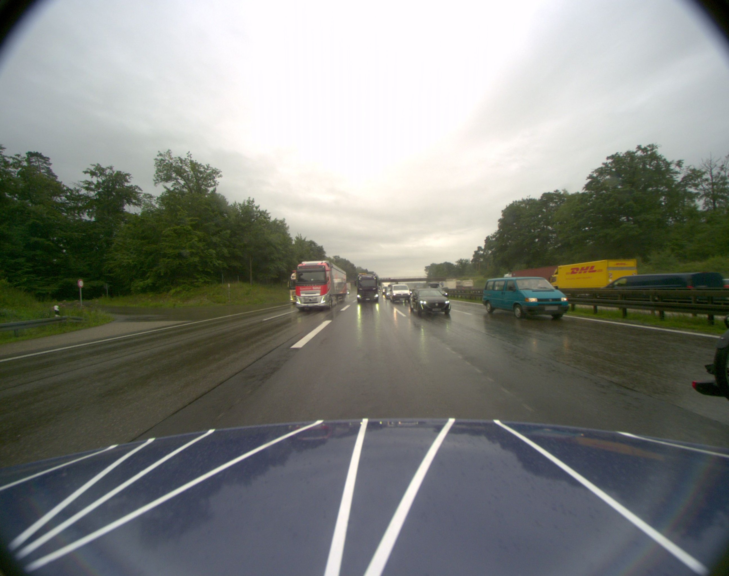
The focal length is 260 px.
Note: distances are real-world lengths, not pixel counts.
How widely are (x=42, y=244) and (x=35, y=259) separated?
2.53 m

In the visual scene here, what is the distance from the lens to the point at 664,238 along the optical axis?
149ft

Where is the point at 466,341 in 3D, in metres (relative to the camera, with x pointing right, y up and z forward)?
(2.93, -1.46, 7.48)

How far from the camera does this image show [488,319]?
12.1 m

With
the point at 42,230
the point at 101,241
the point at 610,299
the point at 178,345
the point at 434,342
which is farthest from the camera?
the point at 101,241

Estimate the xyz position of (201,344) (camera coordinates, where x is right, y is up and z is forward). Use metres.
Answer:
(-5.50, -1.78, 8.56)

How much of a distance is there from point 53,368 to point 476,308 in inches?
758

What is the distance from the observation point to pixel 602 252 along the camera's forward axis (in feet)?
160

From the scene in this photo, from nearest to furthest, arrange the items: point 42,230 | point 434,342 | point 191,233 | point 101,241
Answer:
point 434,342 < point 191,233 < point 42,230 < point 101,241

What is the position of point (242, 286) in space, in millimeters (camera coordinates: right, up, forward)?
(-17803, 693, 36948)

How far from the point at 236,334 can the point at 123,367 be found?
13.6 feet

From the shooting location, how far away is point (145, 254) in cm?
3342

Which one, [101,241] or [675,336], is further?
[101,241]

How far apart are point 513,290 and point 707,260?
36.2 metres

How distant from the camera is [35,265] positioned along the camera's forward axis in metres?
37.7

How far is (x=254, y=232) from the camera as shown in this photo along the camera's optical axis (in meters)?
38.5

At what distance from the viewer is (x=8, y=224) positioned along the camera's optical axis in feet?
40.8

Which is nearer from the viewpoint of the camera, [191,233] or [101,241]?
[191,233]

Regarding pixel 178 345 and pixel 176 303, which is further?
pixel 176 303

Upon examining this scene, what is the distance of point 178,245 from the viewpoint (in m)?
31.2

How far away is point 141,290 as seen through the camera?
3341 centimetres

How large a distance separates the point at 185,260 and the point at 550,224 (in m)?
81.1

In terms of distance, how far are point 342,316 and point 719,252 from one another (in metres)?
50.3
